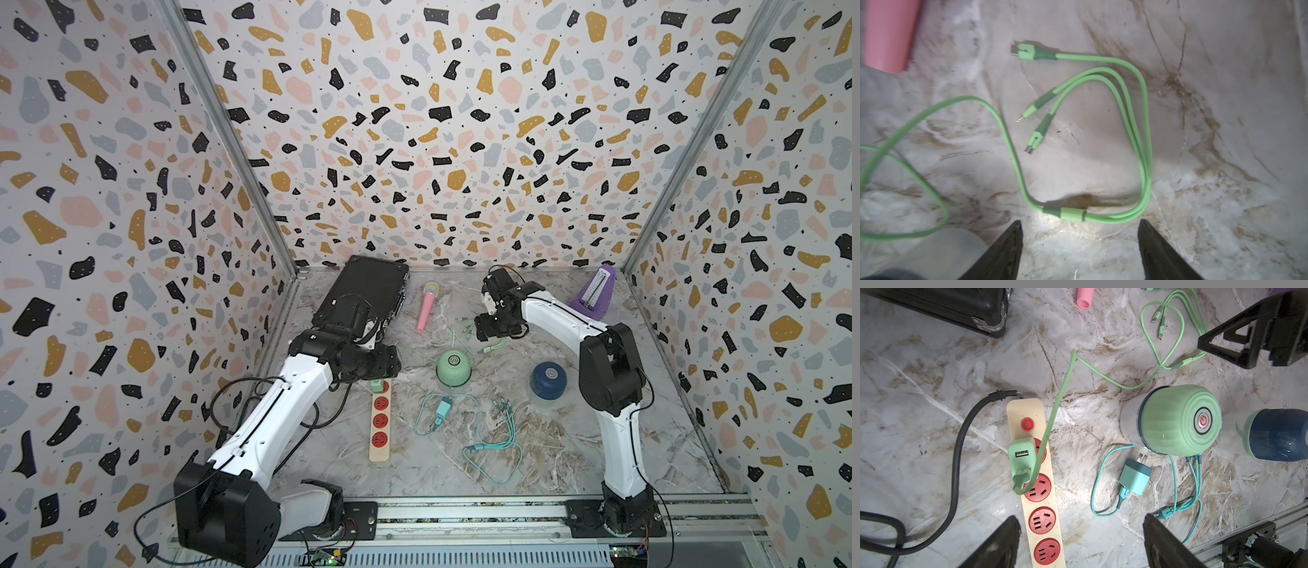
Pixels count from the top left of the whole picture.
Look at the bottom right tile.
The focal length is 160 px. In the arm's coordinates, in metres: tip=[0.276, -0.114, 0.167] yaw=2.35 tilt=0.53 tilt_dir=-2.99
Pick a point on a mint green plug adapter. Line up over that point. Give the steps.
Mint green plug adapter: pixel (1021, 459)
Where the gripper would land: (1051, 467)
Gap right in the image ≈ -0.035 m
Gap up in the image ≈ 0.022 m
Image right, in the arm's axes = (cos(yaw), sin(yaw)) = (cos(2.35), sin(2.35)) = (-0.703, 0.711)
Image up, in the arm's axes = (-sin(yaw), cos(yaw)) = (-0.711, -0.703)
Move = gap right * image right + gap up * image up = -0.035 * (-0.703, 0.711) + 0.022 * (-0.711, -0.703) = (0.009, -0.040) m
Goal = tip + move = (0.276, -0.114) + (0.009, -0.040) = (0.285, -0.154) m
Length of the move = sqrt(0.009^2 + (-0.040)^2) = 0.041 m
Lined up to begin with (within 0.02 m)? 0.041 >= 0.02, so no
